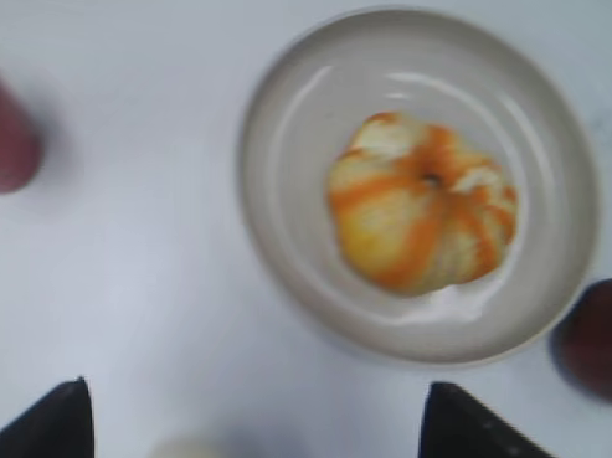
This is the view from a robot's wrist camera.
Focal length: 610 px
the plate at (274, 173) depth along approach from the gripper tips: 244 mm
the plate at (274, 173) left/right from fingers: 12 mm right
